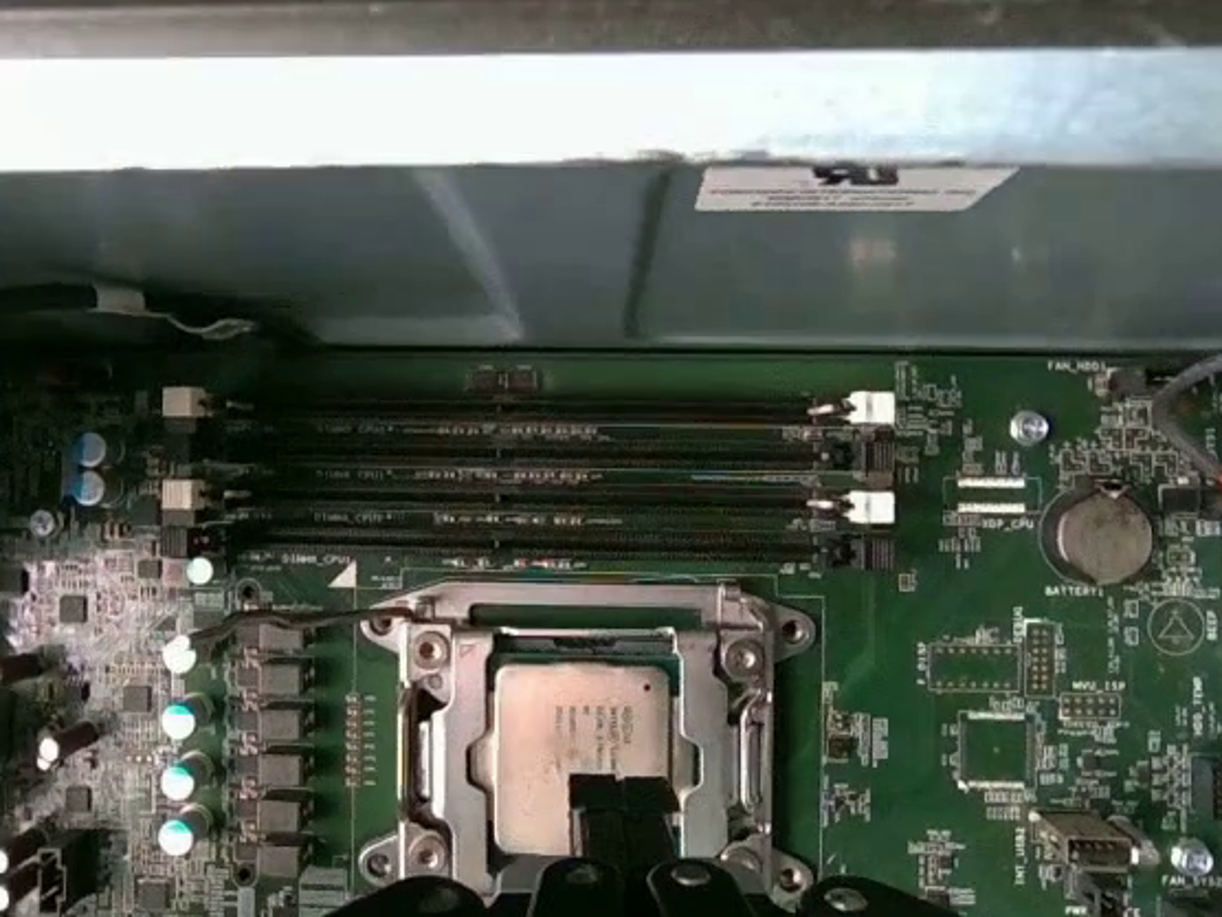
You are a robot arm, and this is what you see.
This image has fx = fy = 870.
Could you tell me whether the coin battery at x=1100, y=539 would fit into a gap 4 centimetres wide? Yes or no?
Yes
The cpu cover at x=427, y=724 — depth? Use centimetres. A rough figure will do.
Around 19 centimetres.
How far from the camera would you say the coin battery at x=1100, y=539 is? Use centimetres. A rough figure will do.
19 centimetres or so.
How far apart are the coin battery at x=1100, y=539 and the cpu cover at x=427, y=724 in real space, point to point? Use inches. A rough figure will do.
It's about 6 inches.
